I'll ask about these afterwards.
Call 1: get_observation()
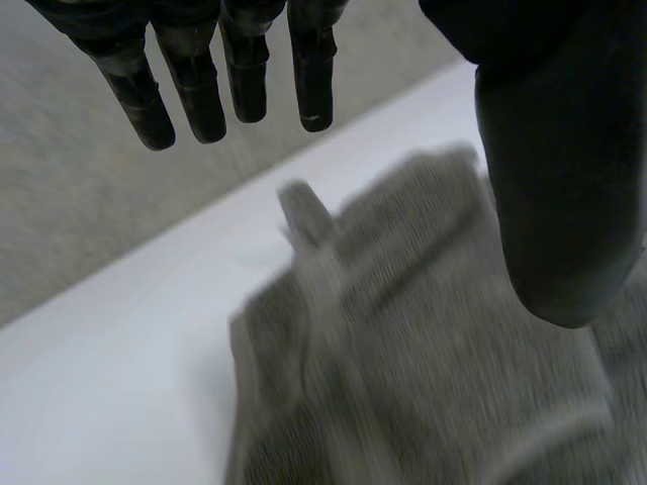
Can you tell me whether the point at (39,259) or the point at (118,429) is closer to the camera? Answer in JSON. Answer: {"estimate": "point at (118,429)"}
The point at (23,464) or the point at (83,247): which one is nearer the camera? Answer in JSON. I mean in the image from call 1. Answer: {"estimate": "point at (23,464)"}
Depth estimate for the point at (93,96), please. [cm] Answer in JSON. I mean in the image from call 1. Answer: {"estimate_cm": 54.4}
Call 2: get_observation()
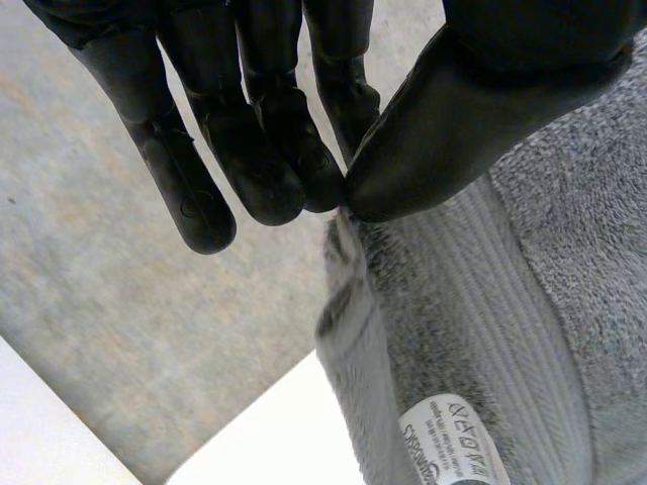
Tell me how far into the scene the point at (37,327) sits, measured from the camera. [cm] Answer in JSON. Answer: {"estimate_cm": 57.0}
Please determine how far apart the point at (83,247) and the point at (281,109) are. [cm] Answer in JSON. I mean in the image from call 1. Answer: {"estimate_cm": 38.9}
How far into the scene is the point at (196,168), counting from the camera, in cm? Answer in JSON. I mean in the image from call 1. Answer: {"estimate_cm": 64.6}
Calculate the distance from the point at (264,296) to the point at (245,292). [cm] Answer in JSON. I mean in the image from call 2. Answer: {"estimate_cm": 3.3}
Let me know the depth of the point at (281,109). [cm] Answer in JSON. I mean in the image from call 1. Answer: {"estimate_cm": 69.7}
